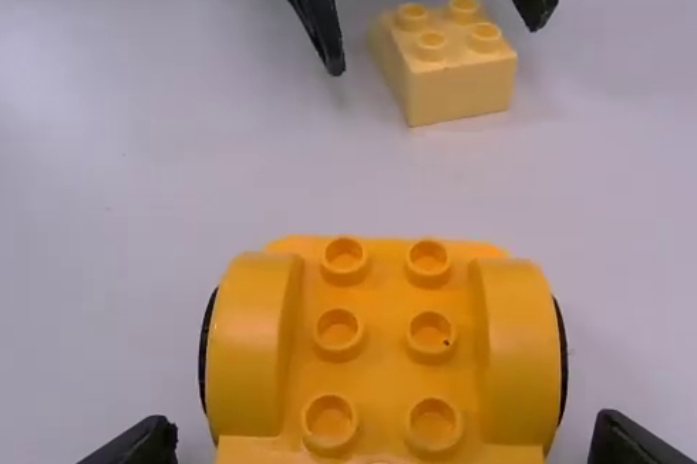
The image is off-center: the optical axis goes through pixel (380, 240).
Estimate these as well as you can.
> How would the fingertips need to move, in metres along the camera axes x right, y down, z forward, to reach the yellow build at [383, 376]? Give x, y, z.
(0.000, -0.013, -0.006)
